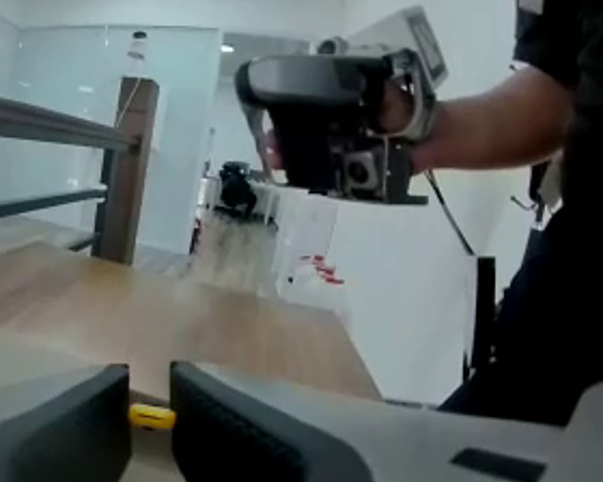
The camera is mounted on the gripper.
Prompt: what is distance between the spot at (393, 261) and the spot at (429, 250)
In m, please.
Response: The Euclidean distance from the spot at (393, 261) to the spot at (429, 250) measures 0.29 m.

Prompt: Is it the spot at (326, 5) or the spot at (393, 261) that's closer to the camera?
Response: Of the spot at (326, 5) and the spot at (393, 261), the camera is closer to the spot at (393, 261).

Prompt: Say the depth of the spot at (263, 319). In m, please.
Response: By my estimate, the spot at (263, 319) is 0.50 m from the camera.

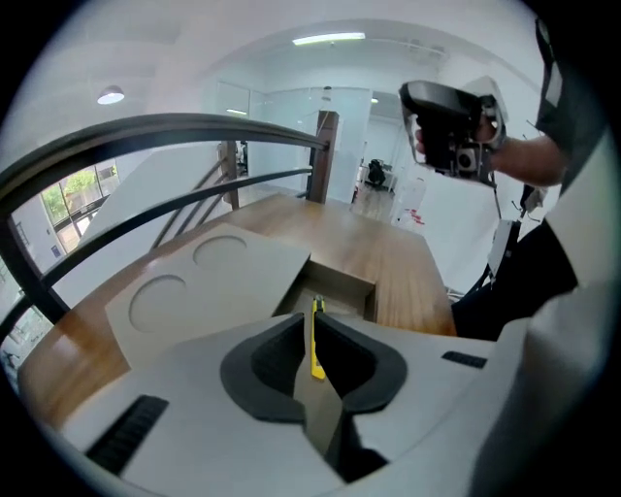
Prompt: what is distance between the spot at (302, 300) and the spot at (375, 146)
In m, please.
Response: The Euclidean distance from the spot at (302, 300) to the spot at (375, 146) measures 6.36 m.

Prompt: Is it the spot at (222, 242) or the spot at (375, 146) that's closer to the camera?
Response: Of the spot at (222, 242) and the spot at (375, 146), the camera is closer to the spot at (222, 242).

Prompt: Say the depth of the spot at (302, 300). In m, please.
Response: By my estimate, the spot at (302, 300) is 0.20 m from the camera.

